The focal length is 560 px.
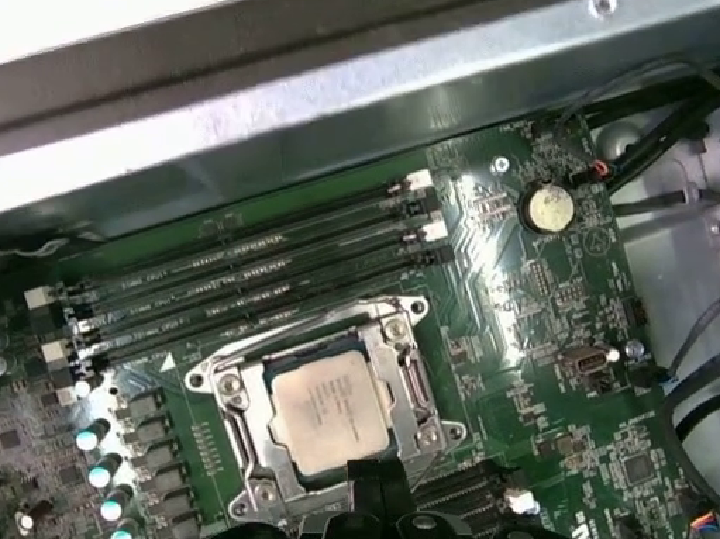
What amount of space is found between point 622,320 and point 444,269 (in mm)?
84

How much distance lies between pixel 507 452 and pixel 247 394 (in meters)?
0.11

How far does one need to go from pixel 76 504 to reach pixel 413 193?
0.596ft

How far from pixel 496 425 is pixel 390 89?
7.60 inches

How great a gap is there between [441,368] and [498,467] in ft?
0.15

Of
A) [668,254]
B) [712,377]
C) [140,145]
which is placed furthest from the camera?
[668,254]

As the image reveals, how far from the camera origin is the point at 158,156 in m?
0.08

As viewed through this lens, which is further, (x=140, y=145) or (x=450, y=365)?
(x=450, y=365)

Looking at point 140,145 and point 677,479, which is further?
point 677,479

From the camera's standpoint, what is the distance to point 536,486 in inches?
9.60

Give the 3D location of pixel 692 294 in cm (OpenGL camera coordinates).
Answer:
(15.8, -1.2, -26.8)

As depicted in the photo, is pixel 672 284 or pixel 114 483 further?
pixel 672 284

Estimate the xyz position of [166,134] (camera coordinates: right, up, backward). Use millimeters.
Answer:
(-26, 18, -75)

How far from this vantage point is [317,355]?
0.22 m

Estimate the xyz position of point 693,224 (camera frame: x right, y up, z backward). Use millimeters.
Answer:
(158, 21, -268)

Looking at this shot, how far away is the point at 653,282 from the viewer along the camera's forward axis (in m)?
0.27

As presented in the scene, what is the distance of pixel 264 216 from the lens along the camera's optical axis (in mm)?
223

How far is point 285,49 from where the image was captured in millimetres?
77

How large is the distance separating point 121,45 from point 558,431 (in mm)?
231

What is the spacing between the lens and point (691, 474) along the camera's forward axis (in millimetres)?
244

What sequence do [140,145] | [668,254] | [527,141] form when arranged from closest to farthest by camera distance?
1. [140,145]
2. [527,141]
3. [668,254]

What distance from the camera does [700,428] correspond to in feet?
0.88

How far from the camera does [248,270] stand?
0.22 metres
